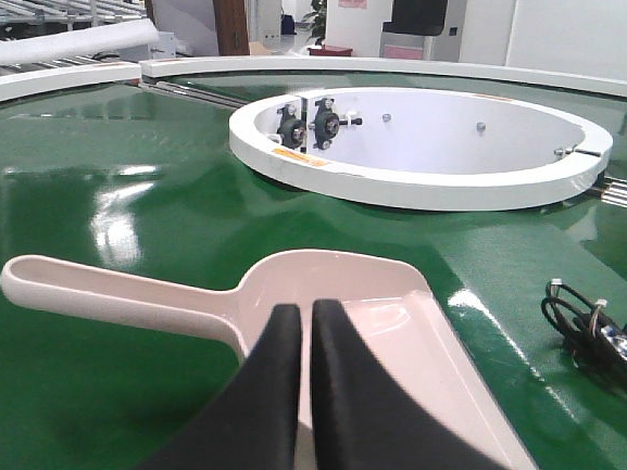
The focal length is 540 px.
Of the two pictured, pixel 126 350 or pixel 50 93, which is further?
pixel 50 93

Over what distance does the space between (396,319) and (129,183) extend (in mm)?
406

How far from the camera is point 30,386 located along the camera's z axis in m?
0.346

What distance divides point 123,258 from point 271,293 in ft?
0.623

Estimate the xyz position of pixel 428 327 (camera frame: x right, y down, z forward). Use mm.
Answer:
(88, 70, 419)

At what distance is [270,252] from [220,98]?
2.523ft

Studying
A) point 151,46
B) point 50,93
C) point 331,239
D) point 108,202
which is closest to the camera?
point 331,239

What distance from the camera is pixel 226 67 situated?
1.532m

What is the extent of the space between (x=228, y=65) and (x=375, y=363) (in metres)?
1.556

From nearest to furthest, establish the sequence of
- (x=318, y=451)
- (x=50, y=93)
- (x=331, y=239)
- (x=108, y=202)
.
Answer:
(x=318, y=451) → (x=331, y=239) → (x=108, y=202) → (x=50, y=93)

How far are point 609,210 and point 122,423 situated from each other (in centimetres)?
60.0

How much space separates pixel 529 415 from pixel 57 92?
1166 mm

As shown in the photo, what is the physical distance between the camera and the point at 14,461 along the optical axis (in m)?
0.294

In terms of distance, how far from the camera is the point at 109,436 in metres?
0.314

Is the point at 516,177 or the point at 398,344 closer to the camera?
the point at 398,344

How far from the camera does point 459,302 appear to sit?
458mm

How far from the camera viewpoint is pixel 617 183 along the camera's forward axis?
0.759 metres

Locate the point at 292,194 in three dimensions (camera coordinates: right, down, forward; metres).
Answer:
(-0.026, -0.050, 0.663)

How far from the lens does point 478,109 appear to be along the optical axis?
3.645 feet

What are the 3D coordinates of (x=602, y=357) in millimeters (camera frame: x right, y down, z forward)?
(198, 84, 379)

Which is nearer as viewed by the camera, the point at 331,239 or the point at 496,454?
the point at 496,454

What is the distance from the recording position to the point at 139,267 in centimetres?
48.8

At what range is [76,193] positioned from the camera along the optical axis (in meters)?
0.635
